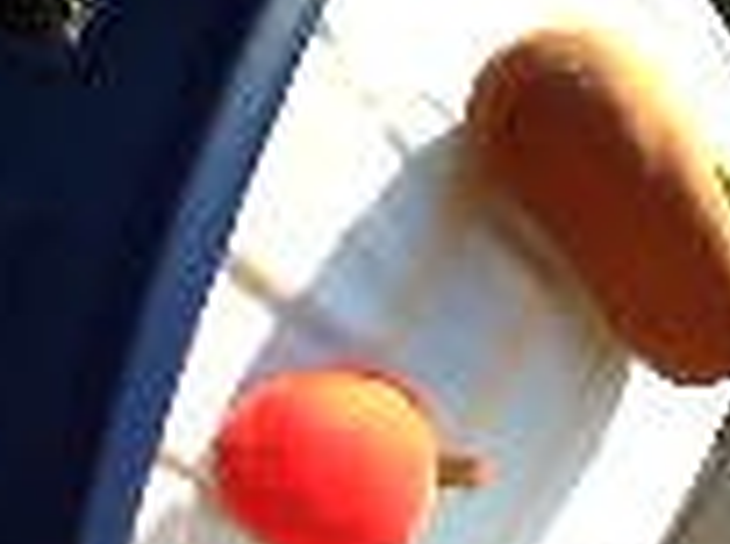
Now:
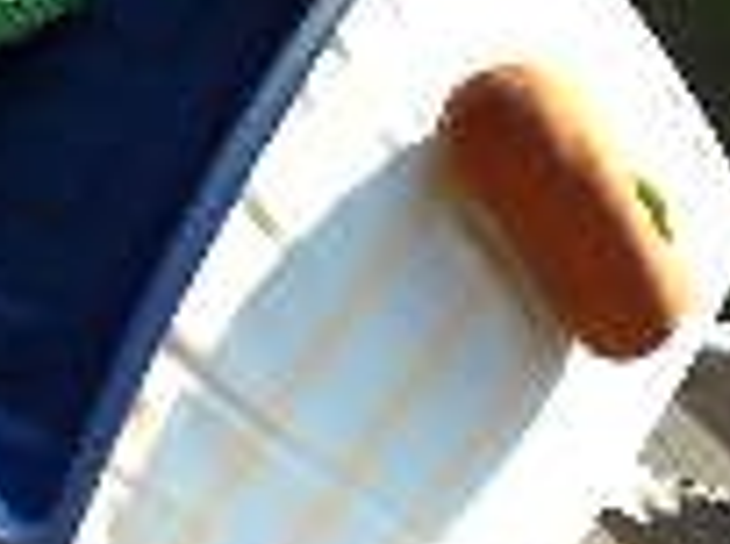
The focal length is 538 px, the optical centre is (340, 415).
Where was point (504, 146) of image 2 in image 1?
[565, 150]
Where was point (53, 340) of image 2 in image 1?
[3, 477]
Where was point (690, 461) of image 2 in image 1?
hidden
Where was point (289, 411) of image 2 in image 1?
hidden
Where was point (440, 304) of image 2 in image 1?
[481, 345]
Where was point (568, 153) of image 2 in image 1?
[650, 155]
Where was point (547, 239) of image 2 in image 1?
[617, 262]
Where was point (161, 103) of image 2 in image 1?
[84, 142]
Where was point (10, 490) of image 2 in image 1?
out of view
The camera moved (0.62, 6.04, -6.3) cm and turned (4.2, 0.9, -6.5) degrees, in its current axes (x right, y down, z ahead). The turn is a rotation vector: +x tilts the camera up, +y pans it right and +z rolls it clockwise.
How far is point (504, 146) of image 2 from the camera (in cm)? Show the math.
Same point in image 1: (565, 150)
Lens distortion: too large to triangulate
Estimated depth ≈ 24.3 cm
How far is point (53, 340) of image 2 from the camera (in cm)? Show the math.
Same point in image 1: (3, 477)
Lens distortion: too large to triangulate
Estimated depth ≈ 24.8 cm
